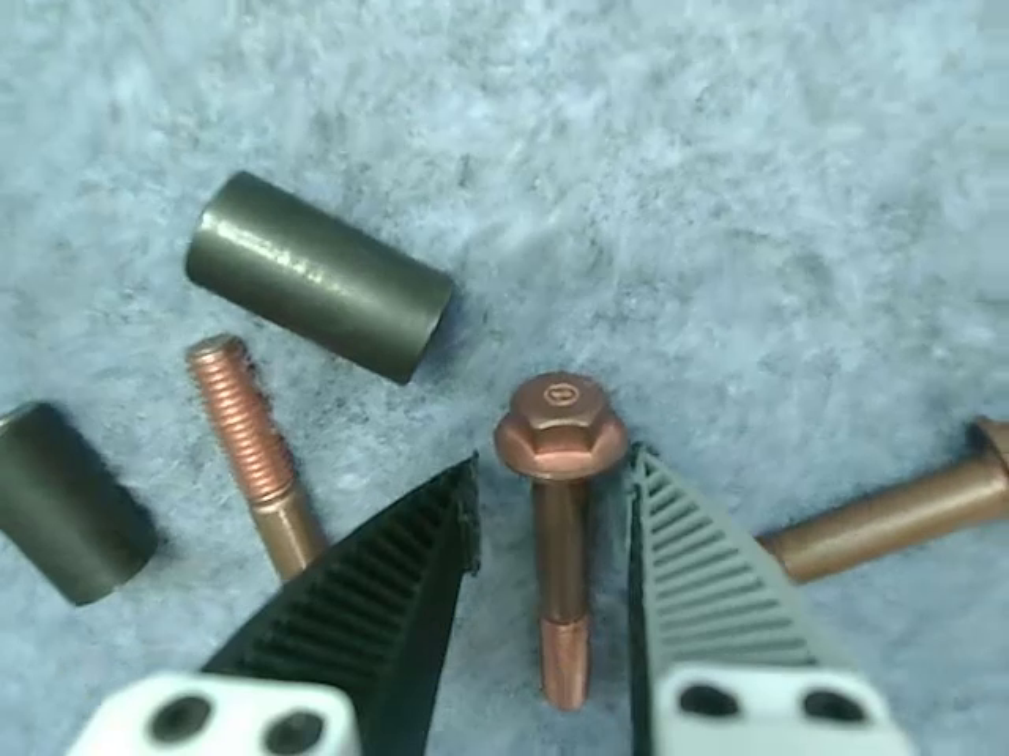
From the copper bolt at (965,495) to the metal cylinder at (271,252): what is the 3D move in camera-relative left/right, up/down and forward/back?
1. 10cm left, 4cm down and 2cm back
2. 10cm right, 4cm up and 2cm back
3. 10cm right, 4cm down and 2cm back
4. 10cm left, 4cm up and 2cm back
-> 4
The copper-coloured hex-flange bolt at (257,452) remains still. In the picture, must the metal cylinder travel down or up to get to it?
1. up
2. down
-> 2
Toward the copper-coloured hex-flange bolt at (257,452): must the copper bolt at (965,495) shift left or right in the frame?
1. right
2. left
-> 2
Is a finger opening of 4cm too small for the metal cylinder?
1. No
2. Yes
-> 1
